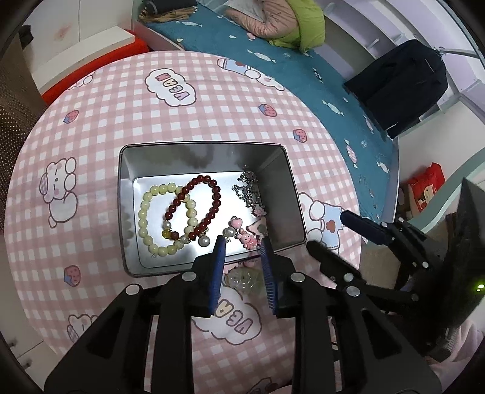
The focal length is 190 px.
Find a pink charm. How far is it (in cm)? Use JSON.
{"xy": [248, 240], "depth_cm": 19.3}
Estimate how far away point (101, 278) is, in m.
0.130
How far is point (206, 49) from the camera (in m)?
0.675
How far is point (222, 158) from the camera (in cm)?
17.4
